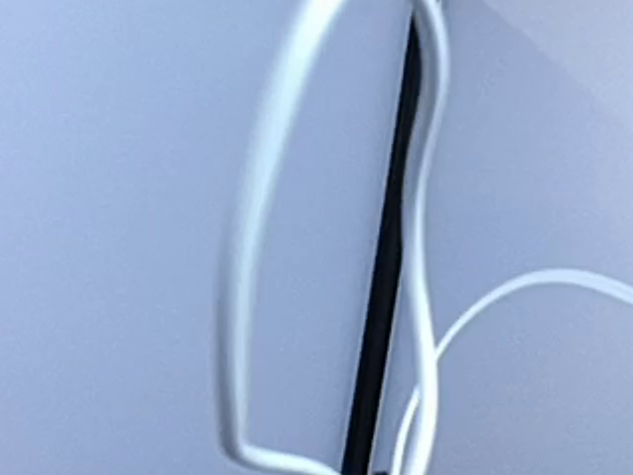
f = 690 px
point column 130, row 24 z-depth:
684 millimetres
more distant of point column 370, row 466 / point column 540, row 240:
point column 370, row 466
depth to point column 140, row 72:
703 millimetres
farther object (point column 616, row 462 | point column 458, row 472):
point column 458, row 472
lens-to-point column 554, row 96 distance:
837 millimetres
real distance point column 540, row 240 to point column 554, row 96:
187 millimetres
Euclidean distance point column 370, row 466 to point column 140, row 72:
680 millimetres
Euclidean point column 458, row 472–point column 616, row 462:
234 millimetres
